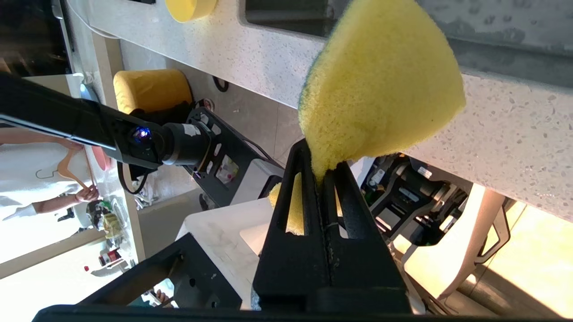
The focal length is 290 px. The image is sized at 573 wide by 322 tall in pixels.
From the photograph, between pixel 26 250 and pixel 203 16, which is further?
pixel 26 250

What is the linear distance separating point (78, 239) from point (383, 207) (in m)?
3.961

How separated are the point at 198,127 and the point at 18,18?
1.001 m

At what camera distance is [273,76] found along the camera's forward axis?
1.426 ft

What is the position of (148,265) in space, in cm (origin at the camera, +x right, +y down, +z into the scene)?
(-13.0, 9.7, 26.7)

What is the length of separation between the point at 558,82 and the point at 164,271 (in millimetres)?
388

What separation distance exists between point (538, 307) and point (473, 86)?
1234 millimetres

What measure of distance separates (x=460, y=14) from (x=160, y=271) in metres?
0.514

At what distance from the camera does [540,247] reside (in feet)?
3.286

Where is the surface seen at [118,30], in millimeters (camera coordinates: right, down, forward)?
(-481, -373, 808)

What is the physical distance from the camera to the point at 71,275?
3270mm

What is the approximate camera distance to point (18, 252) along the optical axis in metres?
3.174

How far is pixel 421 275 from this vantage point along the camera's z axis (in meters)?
1.069

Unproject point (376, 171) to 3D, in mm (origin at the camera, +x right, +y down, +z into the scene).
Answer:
(337, 36, 1098)

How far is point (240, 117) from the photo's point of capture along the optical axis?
1.983m

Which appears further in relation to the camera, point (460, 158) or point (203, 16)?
point (203, 16)

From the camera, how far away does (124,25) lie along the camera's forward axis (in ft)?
2.517

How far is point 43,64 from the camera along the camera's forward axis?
122.2 centimetres

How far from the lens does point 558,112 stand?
22.6cm

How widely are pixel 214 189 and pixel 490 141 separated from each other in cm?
49.1

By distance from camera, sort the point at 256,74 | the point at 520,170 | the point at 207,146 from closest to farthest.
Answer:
the point at 520,170
the point at 256,74
the point at 207,146

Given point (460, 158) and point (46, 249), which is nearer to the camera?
point (460, 158)

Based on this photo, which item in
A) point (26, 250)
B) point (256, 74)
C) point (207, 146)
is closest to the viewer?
point (256, 74)
